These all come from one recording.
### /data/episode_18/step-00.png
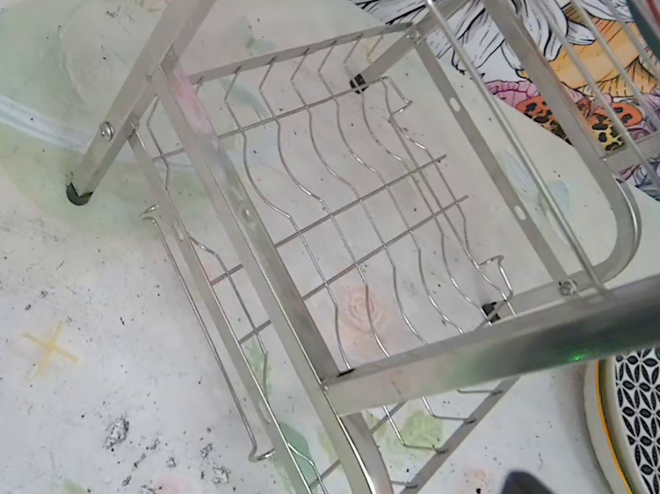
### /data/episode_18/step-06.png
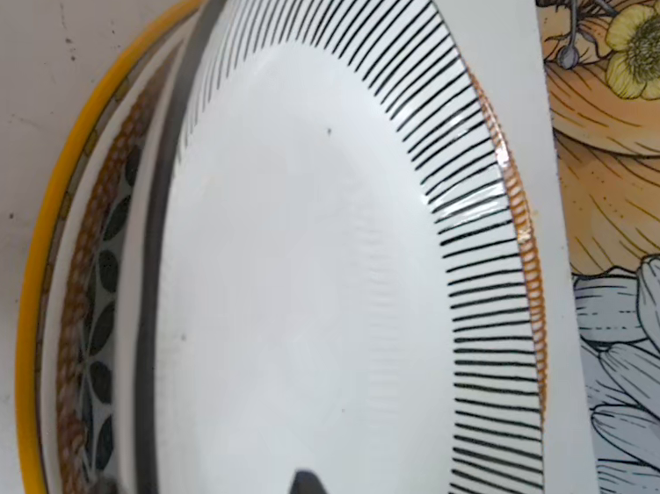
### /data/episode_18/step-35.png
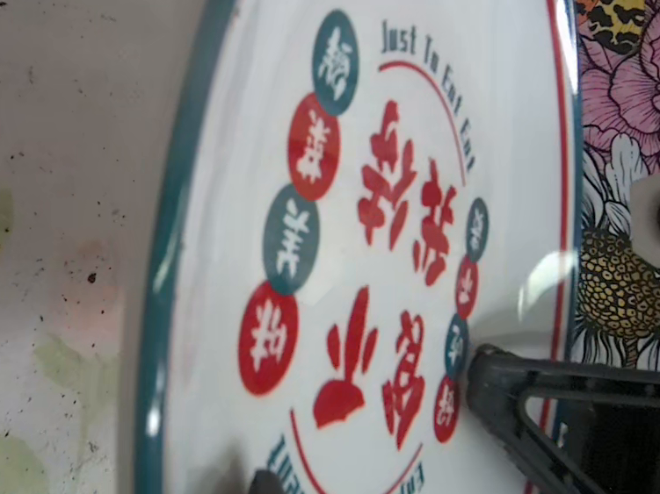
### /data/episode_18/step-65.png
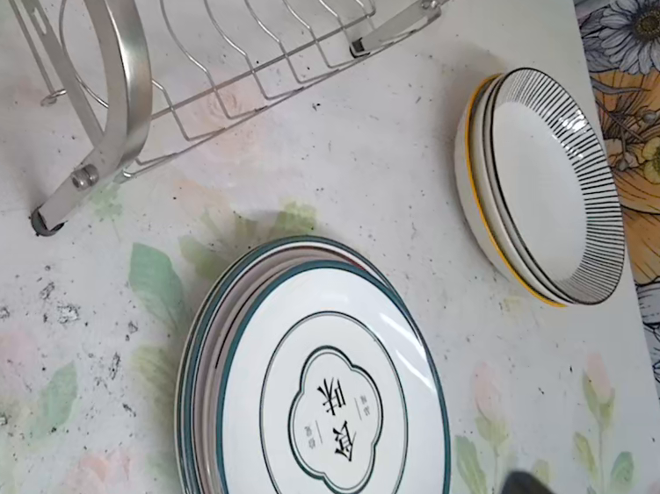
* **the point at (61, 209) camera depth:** 26.5 cm.
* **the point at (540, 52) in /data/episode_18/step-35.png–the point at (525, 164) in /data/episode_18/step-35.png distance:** 3.4 cm.
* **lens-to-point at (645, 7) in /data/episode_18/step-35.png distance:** 61.2 cm.
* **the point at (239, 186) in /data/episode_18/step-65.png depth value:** 39.3 cm.
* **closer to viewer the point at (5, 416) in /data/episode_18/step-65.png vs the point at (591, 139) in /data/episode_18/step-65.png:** The point at (5, 416) in /data/episode_18/step-65.png.
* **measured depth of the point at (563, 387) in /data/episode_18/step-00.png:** 61.4 cm.
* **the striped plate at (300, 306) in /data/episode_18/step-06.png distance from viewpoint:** 19.4 cm.
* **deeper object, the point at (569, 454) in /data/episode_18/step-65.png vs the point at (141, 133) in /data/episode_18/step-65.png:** The point at (569, 454) in /data/episode_18/step-65.png.
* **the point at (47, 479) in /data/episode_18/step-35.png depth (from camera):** 22.4 cm.
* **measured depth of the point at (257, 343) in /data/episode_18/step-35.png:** 9.6 cm.
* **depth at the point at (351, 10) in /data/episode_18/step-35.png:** 11.0 cm.
